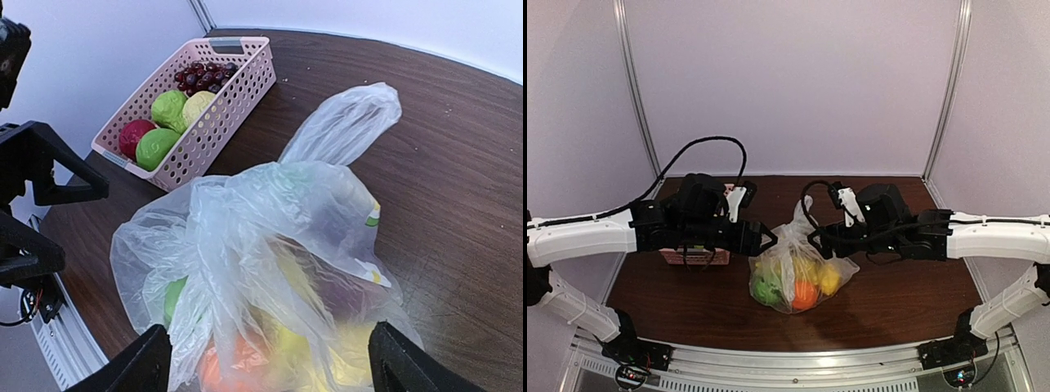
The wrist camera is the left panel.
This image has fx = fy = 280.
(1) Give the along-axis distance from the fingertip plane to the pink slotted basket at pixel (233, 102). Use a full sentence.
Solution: The forward offset of the pink slotted basket at pixel (233, 102) from the gripper's fingertips along the tool axis is 34.8 centimetres.
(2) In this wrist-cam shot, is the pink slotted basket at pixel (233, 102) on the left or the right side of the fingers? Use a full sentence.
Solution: The lateral correction needed for the pink slotted basket at pixel (233, 102) is to the left.
